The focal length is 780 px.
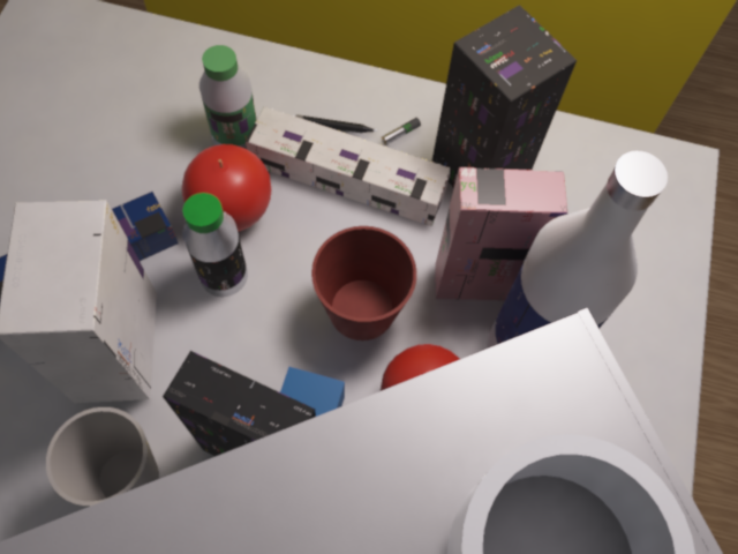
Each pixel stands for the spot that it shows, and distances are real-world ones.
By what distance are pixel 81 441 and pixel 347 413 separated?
1.072 feet

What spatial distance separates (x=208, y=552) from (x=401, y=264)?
1.230 ft

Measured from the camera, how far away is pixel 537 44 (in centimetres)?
63.2

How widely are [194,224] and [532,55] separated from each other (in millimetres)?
303

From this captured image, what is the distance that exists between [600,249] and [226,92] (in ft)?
1.250

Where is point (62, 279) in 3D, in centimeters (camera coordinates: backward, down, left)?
(-54.3, 0.2, 21.0)

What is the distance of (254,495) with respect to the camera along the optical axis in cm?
35.0

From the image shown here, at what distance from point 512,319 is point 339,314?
0.139 m

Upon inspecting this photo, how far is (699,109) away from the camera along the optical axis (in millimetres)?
1852

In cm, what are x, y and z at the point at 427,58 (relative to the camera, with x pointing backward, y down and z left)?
(-115.1, -32.5, -8.7)

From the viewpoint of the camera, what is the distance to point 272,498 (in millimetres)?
349

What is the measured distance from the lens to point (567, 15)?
3.303ft

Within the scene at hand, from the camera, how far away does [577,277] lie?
0.513 m

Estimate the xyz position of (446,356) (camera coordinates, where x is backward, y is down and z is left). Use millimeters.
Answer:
(-639, 65, -64)

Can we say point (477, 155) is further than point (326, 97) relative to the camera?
No

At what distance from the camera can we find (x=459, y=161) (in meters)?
0.737

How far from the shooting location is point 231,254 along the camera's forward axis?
662 mm

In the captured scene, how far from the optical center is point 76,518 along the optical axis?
344mm

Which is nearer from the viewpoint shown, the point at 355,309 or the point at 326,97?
the point at 355,309

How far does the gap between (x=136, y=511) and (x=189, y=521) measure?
24 millimetres
